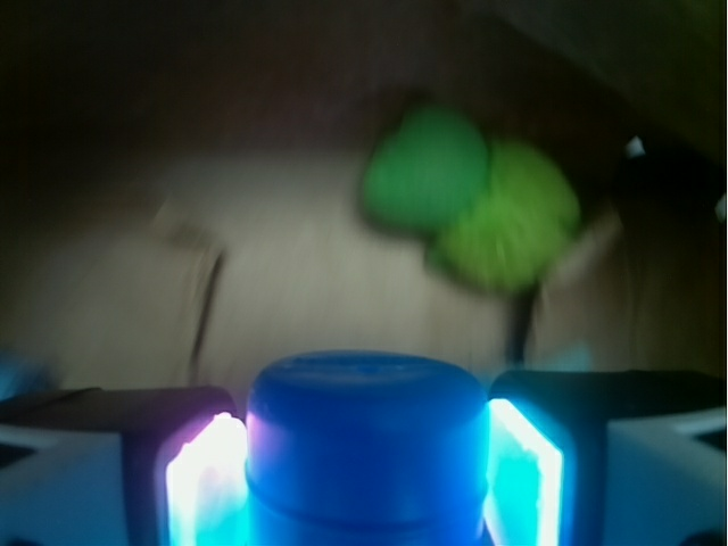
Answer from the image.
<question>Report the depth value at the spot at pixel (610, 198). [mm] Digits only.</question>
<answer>116</answer>
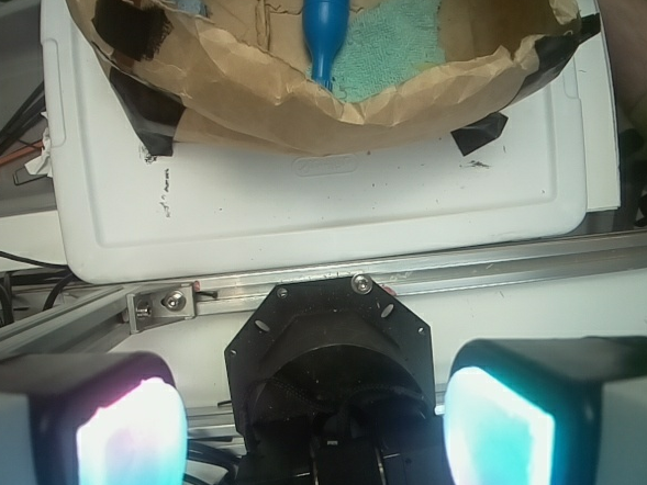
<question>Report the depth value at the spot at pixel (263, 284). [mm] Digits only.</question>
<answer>258</answer>
